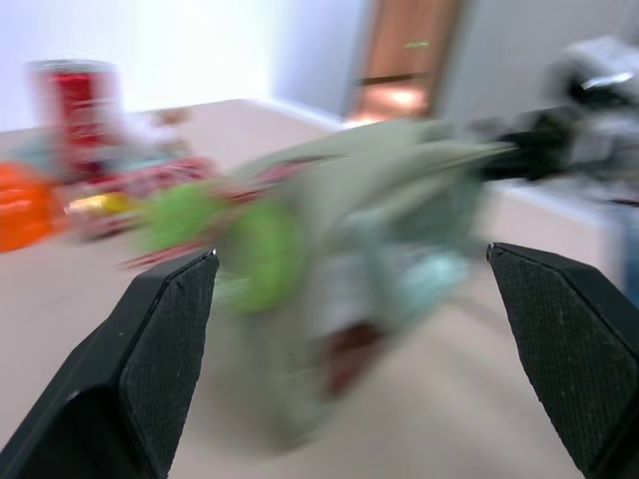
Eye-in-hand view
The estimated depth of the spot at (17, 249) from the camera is 361 millimetres.
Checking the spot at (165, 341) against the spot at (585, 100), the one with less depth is the spot at (165, 341).
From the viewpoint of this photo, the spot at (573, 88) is 312 millimetres away.
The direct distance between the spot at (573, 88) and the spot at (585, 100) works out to 14 millimetres.
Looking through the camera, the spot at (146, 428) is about 63 millimetres away.
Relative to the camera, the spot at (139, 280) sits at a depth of 77 millimetres.
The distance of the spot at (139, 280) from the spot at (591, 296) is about 83 millimetres.
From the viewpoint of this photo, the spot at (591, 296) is 68 millimetres away.
